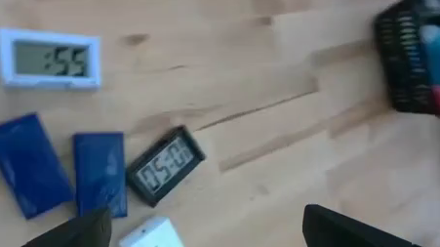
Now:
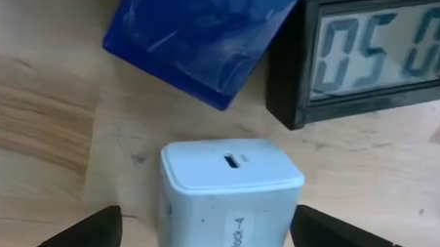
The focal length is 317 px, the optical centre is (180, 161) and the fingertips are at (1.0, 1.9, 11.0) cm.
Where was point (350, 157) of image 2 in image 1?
[194, 200]
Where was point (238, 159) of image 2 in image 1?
[145, 228]
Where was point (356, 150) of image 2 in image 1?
[195, 196]
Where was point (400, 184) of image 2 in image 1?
[228, 195]
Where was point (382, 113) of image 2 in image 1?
[191, 178]
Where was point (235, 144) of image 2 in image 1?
[143, 225]
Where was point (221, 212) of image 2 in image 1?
out of view
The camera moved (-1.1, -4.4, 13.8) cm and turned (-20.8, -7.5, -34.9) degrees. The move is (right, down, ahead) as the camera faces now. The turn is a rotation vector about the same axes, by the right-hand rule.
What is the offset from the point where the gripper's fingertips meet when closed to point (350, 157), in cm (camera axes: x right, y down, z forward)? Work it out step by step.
In image 1: (194, 200)
Lens distortion: small
Without the rotation = (194, 200) rotated by (20.8, 7.5, 34.9) degrees = (244, 104)
Shift in x = 244 - 350 = -106 px
Pixels from centre = 244 - 180 = 64 px
Depth = (focal length × move right - pixels from centre × move ahead) / shift = (317 × (-1.1) - 64 × 13.8) / (-106) = (-348.7 - 883.2) / (-106) = -1231.9 / (-106) = 11.6 cm
Right of the camera = (x - centre x) × depth / focal length = (350 - 180) × 11.6 / 317 = 6.2 cm
Down from the camera = (y - centre y) × depth / focal length = (157 - 161) × 11.6 / 317 = -0.1 cm
From the fingertips = (right, down, depth) - fingertips = (6.2, -0.1, 11.6) - (1.0, 1.9, 11.0) = (5.2, -2.0, 0.6) cm
Would closing now pinch that exact spot? no
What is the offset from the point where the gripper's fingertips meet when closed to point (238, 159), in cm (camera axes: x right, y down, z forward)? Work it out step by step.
In image 1: (145, 228)
Lens distortion: small
Without the rotation = (145, 228) rotated by (20.8, 7.5, 34.9) degrees = (187, 99)
Shift in y = 99 - 159 = -60 px
Pixels from centre = 99 - 161 = -62 px
Depth = (focal length × move down - pixels from centre × move ahead) / shift = (317 × (-4.4) - (-62) × 13.8) / (-60) = (-1394.8 - (-855.6)) / (-60) = -539.2 / (-60) = 9.0 cm
Right of the camera = (x - centre x) × depth / focal length = (238 - 180) × 9.0 / 317 = 1.6 cm
Down from the camera = (y - centre y) × depth / focal length = (159 - 161) × 9.0 / 317 = -0.1 cm
From the fingertips = (right, down, depth) - fingertips = (1.6, -0.1, 9.0) - (1.0, 1.9, 11.0) = (0.6, -2.0, -2.0) cm
Would closing now pinch that exact spot? no
